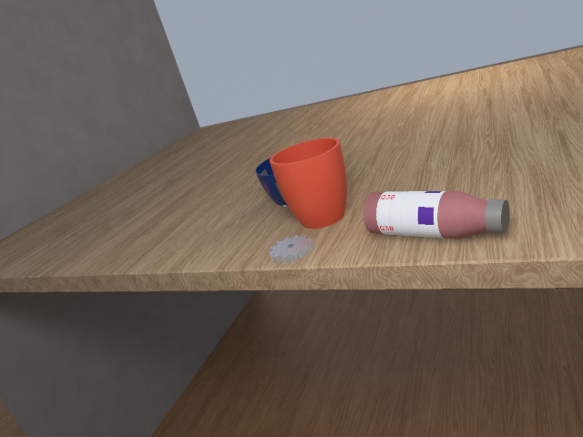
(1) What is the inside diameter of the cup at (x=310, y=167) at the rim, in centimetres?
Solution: 8
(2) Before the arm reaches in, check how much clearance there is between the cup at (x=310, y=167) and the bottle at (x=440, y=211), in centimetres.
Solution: 5
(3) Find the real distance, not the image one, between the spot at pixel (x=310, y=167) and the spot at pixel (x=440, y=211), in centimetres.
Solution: 15
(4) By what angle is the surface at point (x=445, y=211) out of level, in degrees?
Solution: 54
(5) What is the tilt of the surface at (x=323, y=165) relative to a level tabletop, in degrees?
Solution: 89
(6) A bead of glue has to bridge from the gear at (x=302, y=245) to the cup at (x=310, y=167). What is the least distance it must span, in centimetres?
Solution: 2
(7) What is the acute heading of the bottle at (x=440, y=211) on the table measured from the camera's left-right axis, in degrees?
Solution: 36
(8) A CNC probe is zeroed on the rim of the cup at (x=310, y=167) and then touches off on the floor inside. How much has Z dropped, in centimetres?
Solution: 8
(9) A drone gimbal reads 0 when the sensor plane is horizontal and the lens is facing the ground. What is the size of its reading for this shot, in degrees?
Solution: 67
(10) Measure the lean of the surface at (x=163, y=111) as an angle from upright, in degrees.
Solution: 0
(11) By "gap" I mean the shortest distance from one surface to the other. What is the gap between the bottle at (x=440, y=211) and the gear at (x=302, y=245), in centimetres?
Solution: 6
